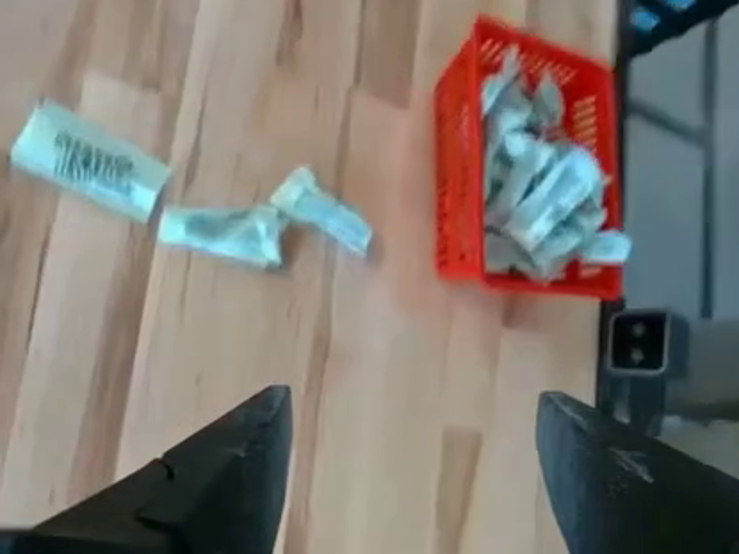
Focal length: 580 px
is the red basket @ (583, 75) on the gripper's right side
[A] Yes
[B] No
A
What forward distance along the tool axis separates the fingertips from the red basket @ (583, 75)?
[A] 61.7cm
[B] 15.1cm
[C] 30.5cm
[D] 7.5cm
C
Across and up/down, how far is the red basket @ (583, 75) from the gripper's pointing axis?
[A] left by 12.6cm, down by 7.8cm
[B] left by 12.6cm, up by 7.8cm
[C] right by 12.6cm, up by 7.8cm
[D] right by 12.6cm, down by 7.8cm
C
